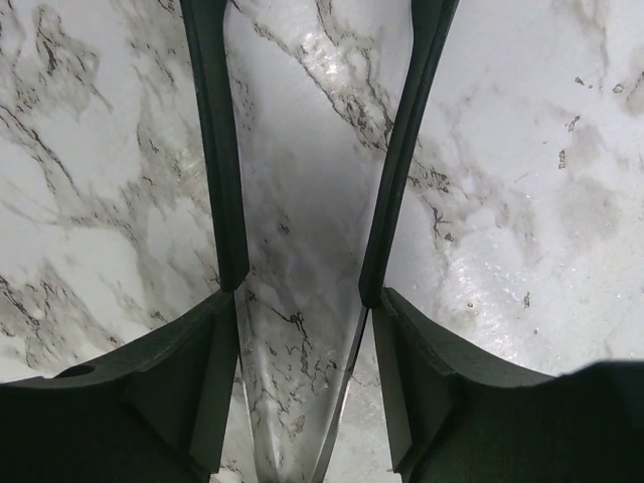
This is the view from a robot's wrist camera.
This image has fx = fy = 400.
Q1. From the spot at 134,466, how far is the spot at 422,96? Measure in cm. A rough figure will do. Tell me briefly.
A1. approx 13 cm

Q2. How far away from the viewer does the spot at 592,23 sit? Measure in cm. A rough figure will do. Tell me briefly.
A2. About 13 cm from the camera.

Q3. Range to the spot at 134,466? Measure in cm. A rough figure will do. Tell me briefly.
A3. Roughly 7 cm from the viewpoint.

Q4. Along the viewing direction, how far away is the spot at 101,49? Measure in cm. A rough figure will do. Tell me briefly.
A4. It's 13 cm away.

Q5. Quick one: depth of the spot at 90,371? Measure in cm. A rough figure will do. Tell me briefly.
A5. It's about 7 cm away.

Q6. Looking at this photo, what's the depth of the spot at 266,434? Measure in cm. A rough figure will do. Tell me briefly.
A6. Roughly 17 cm.

Q7. Give the depth of the spot at 422,96 relative to the camera. Measure in cm. A rough figure will do. Tell me briefly.
A7. Its depth is about 13 cm.

